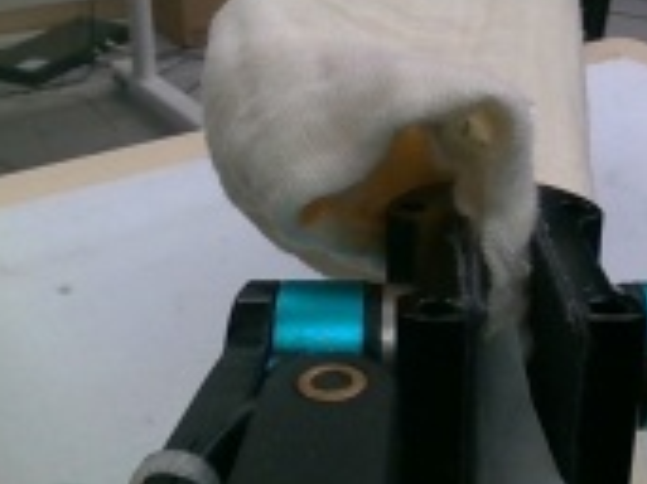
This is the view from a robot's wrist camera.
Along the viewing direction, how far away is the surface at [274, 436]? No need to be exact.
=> Around 0.07 meters.
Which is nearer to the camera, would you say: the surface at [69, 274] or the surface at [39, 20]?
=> The surface at [69, 274] sits closer.
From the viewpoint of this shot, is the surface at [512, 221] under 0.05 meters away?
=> No.
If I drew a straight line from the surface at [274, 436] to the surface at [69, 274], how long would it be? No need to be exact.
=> I'd say 0.37 meters.
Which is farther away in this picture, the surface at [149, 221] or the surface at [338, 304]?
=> The surface at [149, 221] is further away.
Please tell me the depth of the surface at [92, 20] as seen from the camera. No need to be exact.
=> 2.41 meters, roughly.
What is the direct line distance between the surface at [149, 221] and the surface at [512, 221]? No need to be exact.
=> Estimated: 0.38 meters.
